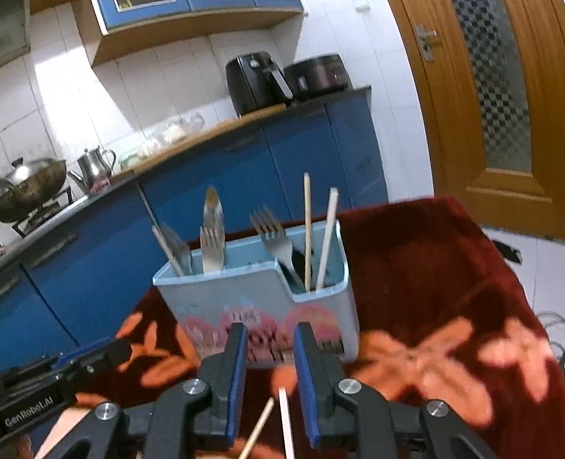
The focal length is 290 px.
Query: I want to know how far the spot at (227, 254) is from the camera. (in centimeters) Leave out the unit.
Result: 31.1
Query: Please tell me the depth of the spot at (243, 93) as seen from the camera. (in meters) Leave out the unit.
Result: 1.199
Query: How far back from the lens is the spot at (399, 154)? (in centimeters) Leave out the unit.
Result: 147.9
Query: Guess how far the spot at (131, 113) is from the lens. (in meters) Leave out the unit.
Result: 1.094
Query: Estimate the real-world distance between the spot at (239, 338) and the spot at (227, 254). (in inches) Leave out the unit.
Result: 8.3
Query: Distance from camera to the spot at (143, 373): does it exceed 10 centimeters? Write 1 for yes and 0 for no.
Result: 1
